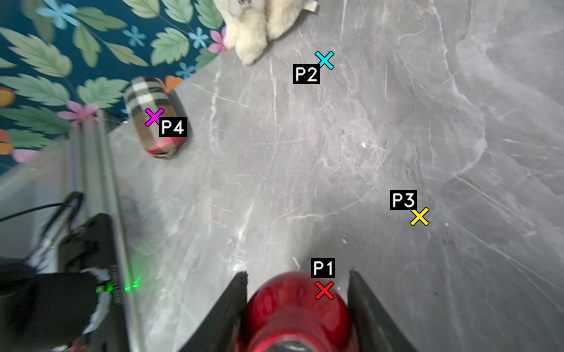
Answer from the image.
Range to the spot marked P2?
290 millimeters
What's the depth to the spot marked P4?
277 millimeters
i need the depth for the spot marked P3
188 millimeters
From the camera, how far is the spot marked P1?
78 millimeters
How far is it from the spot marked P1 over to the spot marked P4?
308 millimeters
